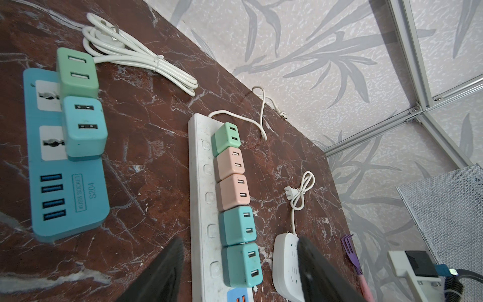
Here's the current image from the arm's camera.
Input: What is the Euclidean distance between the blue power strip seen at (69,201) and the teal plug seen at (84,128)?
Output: 6.4 centimetres.
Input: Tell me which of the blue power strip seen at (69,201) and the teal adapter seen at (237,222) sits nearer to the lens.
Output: The blue power strip.
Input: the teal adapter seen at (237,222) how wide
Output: 5.1 centimetres.
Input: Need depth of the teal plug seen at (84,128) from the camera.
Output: 14.6 centimetres.
